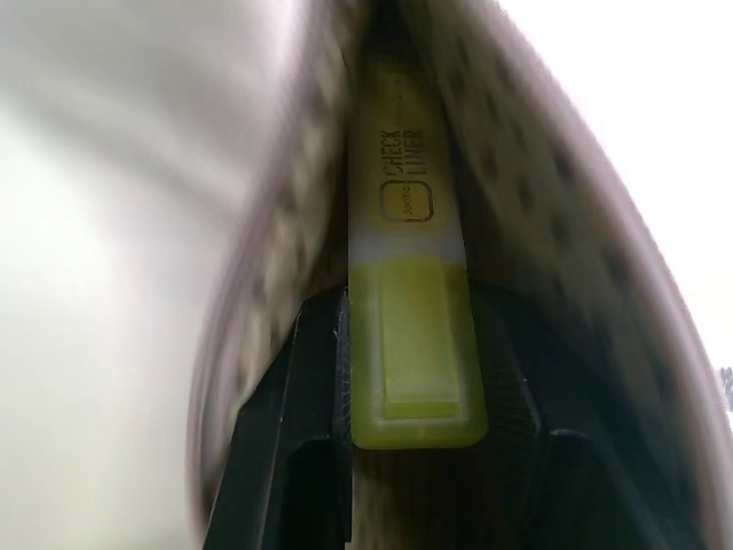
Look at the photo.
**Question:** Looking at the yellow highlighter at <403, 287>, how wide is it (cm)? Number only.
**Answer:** 2.2

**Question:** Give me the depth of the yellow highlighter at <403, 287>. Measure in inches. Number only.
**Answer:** 3.3

